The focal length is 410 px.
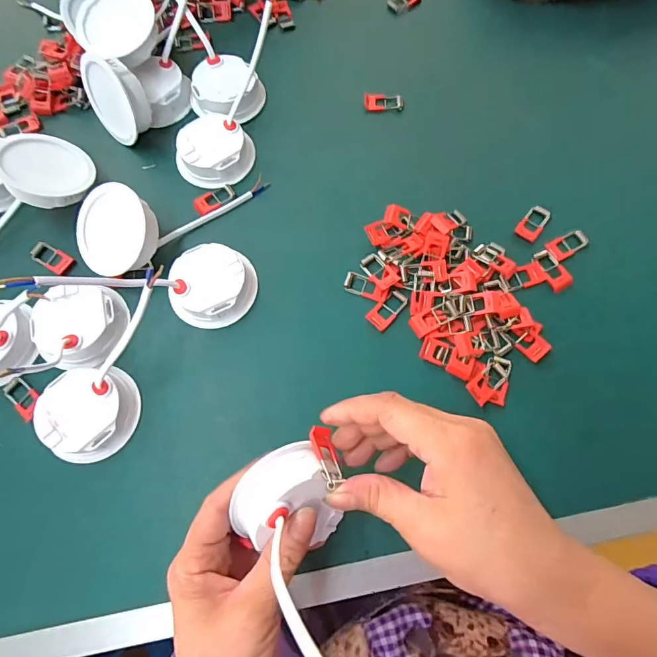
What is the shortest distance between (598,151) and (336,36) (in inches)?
11.63

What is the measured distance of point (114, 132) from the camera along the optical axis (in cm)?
39.9

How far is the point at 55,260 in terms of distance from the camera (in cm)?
36.0

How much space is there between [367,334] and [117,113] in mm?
303

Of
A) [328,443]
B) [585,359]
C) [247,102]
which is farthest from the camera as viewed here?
[247,102]

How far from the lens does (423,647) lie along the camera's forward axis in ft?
1.018

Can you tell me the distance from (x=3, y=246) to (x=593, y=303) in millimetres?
504

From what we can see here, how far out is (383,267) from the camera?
0.348 metres

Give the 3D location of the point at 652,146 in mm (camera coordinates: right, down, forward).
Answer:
(309, -173, 394)

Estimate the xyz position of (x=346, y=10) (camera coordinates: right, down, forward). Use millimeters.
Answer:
(20, -353, 459)

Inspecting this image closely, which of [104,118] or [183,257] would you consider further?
[104,118]

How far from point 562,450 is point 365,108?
354 mm

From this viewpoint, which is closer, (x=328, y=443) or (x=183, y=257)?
(x=328, y=443)

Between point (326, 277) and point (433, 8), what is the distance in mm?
353

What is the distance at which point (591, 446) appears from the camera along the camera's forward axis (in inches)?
11.96

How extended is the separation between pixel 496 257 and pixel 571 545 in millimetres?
225

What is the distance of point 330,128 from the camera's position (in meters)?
0.404

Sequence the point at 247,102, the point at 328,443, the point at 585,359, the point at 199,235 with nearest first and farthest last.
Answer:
1. the point at 328,443
2. the point at 585,359
3. the point at 199,235
4. the point at 247,102

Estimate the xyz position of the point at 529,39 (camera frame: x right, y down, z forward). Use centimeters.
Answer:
(21.9, -31.5, 45.0)

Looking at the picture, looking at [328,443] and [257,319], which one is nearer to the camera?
[328,443]

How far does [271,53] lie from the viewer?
43.8 centimetres

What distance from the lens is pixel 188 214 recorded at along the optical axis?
0.380m

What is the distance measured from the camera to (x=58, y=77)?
1.350ft
